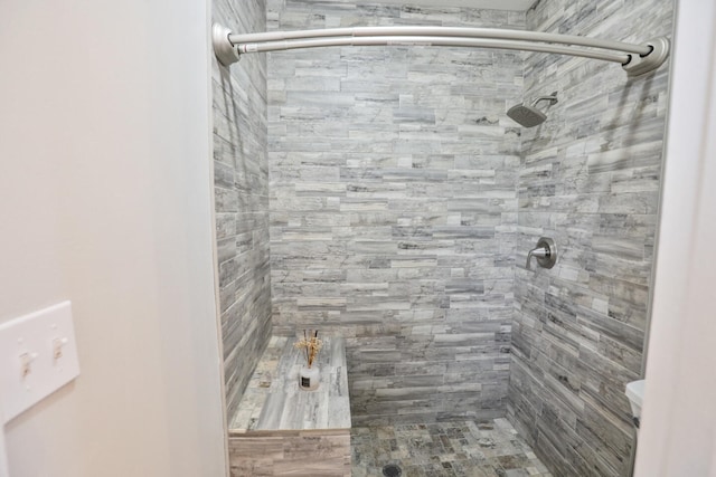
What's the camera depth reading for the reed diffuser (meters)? 1.36
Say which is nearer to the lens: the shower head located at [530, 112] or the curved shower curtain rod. curved shower curtain rod
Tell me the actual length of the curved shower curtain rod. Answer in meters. 1.28
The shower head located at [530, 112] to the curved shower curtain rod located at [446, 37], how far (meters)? 0.60
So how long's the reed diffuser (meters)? 0.24
